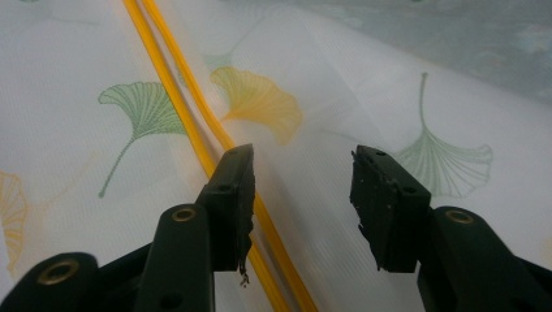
> Please report the distance between the lens and the point at column 188, row 124. Answer in a sentence.
The estimated depth of the point at column 188, row 124 from the camera is 13.9 cm.
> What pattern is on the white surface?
It has a print of fan-shaped leaves in green and yellow.
> Estimate how far from the lens pixel column 285, row 76 is. Answer in a sentence.
Pixel column 285, row 76 sits 15.3 cm from the camera.
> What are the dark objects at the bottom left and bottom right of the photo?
The gripper's black jaws
> Which is nearer to us in this shot, pixel column 86, row 116 or pixel column 354, row 177? Answer in a sentence.
Between pixel column 86, row 116 and pixel column 354, row 177, the lens is nearest to pixel column 354, row 177.
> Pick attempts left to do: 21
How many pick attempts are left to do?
21 pick attempts
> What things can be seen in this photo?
Black gripper jaws, yellow-orange strips, leaf-printed white surface
> How much distance lies between pixel column 73, row 46 and the point at column 188, row 124, point to point? Answer in a sentence.
A string stretched from pixel column 73, row 46 to the point at column 188, row 124 would measure 8.7 cm.
